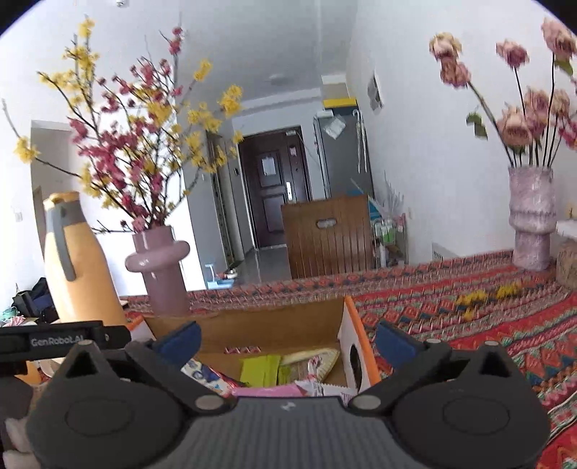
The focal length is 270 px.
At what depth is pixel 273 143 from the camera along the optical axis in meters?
4.356

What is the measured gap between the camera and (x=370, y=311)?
0.443 metres

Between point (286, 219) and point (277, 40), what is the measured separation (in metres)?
2.372

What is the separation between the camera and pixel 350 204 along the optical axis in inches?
44.44

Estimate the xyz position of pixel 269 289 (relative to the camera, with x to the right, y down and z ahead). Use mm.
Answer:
(-47, 70, 638)

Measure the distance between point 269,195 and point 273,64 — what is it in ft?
7.657

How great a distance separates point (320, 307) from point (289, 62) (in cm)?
348.6

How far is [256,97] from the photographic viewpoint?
3.826 metres

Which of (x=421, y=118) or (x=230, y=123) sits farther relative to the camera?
(x=230, y=123)

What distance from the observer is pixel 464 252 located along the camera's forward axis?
104.7 cm

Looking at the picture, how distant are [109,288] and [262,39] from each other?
291.9 centimetres

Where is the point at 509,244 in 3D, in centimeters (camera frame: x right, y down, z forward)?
(75.7, -5.5, 69.1)

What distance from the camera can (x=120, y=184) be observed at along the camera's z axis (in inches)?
15.11

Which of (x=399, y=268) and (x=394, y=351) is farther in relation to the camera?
(x=399, y=268)

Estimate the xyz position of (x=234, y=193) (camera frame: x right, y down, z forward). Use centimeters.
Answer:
(-85.4, -102.9, 401.0)

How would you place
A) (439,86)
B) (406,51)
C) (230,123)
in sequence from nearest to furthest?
(439,86), (406,51), (230,123)

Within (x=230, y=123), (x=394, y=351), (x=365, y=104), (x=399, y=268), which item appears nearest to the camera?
(x=394, y=351)

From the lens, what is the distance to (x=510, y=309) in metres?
0.323

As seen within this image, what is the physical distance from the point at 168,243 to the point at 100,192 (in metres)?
0.176

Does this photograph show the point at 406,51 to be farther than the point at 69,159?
No

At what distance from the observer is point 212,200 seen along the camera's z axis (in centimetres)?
335.2

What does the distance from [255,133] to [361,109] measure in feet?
7.298

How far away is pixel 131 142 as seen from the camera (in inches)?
14.96
